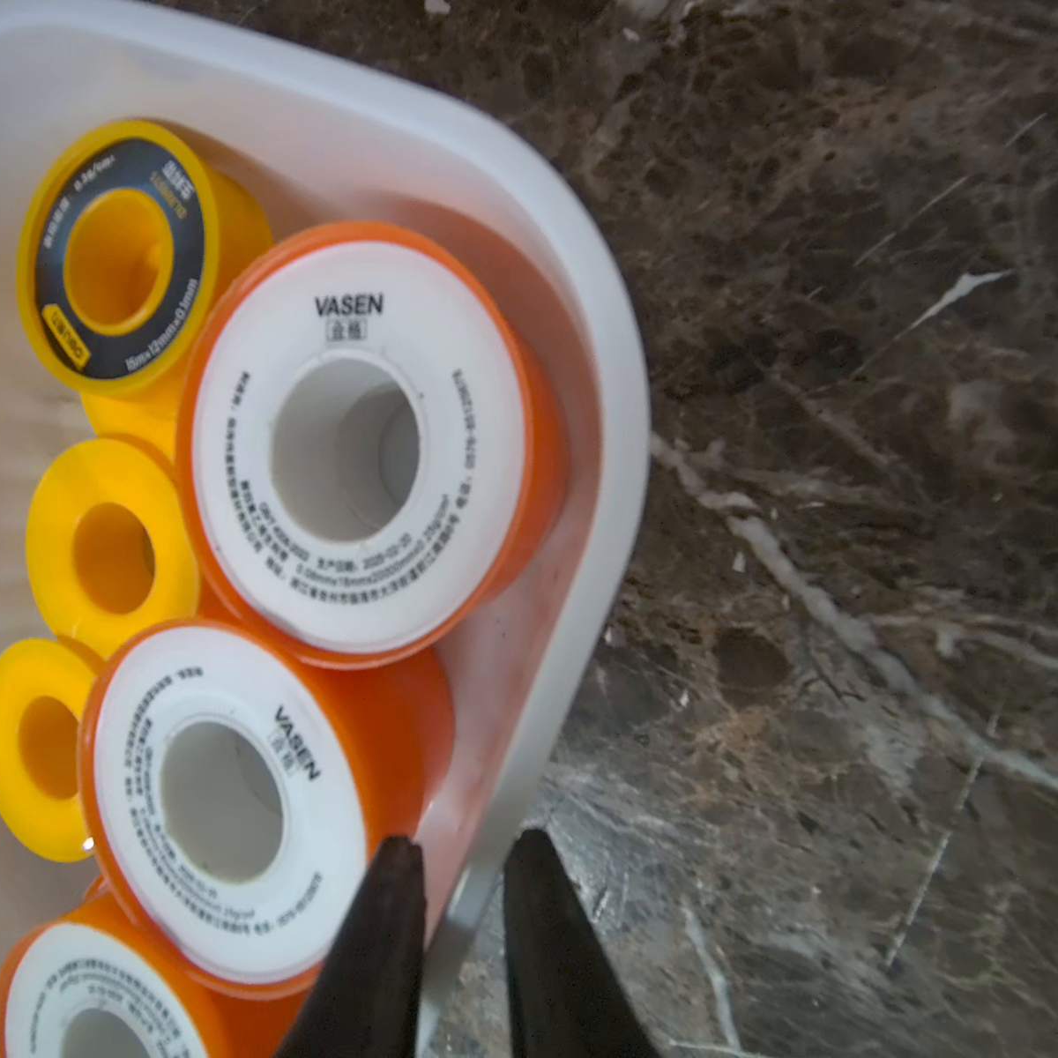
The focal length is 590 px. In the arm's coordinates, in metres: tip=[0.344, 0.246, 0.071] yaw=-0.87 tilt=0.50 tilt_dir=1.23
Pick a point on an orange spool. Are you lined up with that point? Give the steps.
Orange spool: pixel (99, 994)
Going straight down, the gripper lands at: (467, 863)
Gap right in the image ~ -0.087 m
Gap up in the image ~ -0.048 m
Image right, in the arm's axes = (cos(yaw), sin(yaw)) = (cos(-0.87), sin(-0.87)) = (0.645, -0.764)
Image up, in the arm's axes = (-sin(yaw), cos(yaw)) = (0.764, 0.645)
Move = gap right * image right + gap up * image up = -0.087 * (0.645, -0.764) + (-0.048) * (0.764, 0.645) = (-0.093, 0.036) m
New position = tip + move = (0.344, 0.246) + (-0.093, 0.036) = (0.251, 0.282) m
Distance to move = sqrt((-0.093)**2 + 0.036**2) = 0.100 m
Lined up (within 0.02 m)? 0.100 >= 0.02, so no
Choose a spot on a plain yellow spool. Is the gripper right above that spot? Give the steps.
Plain yellow spool: pixel (40, 681)
Going straight down, the gripper lands at: (467, 863)
Gap right in the image ~ -0.130 m
Gap up in the image ~ 0.009 m
Image right, in the arm's axes = (cos(yaw), sin(yaw)) = (cos(-0.87), sin(-0.87)) = (0.645, -0.764)
Image up, in the arm's axes = (-sin(yaw), cos(yaw)) = (0.764, 0.645)
Move = gap right * image right + gap up * image up = -0.130 * (0.645, -0.764) + 0.009 * (0.764, 0.645) = (-0.077, 0.105) m
New position = tip + move = (0.344, 0.246) + (-0.077, 0.105) = (0.267, 0.351) m
Distance to move = sqrt((-0.077)**2 + 0.105**2) = 0.130 m
Lined up (within 0.02 m)? 0.130 >= 0.02, so no
